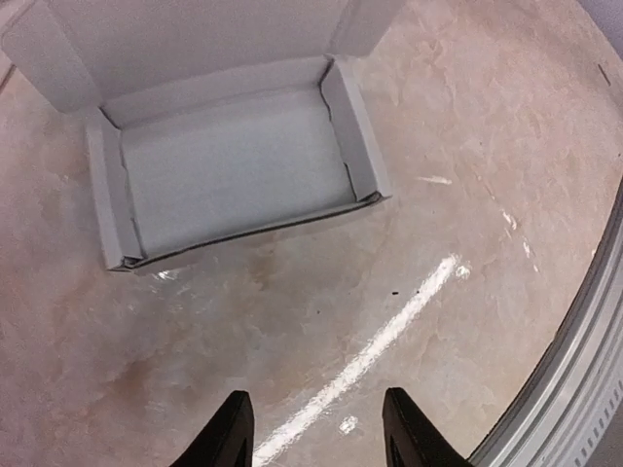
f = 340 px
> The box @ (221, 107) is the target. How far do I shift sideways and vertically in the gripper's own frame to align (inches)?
You'd move 2.0 in left and 2.8 in up.
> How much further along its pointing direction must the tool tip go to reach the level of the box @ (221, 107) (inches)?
Looks like 5.1 in.
